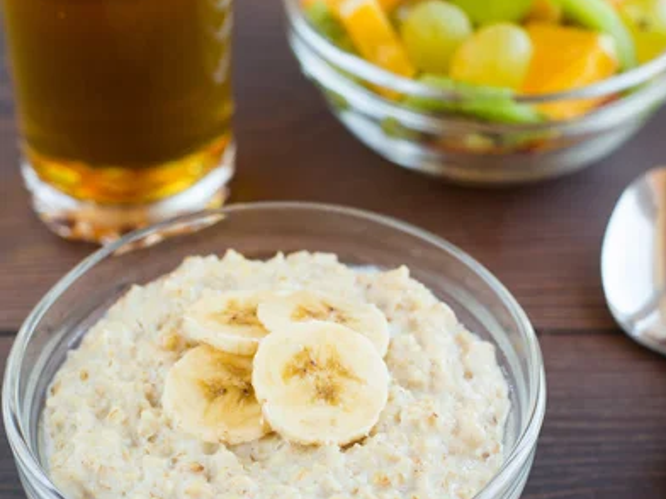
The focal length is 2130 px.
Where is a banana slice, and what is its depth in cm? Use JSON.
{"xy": [320, 382], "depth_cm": 51.5}
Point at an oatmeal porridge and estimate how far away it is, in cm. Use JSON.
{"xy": [276, 411], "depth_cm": 51.0}
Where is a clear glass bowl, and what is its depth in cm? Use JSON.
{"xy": [452, 131], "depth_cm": 61.9}
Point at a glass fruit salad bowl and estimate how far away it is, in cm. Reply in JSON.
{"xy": [493, 22], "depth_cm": 63.8}
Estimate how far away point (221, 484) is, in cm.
50.0
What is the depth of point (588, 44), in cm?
63.1
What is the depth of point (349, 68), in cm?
62.4
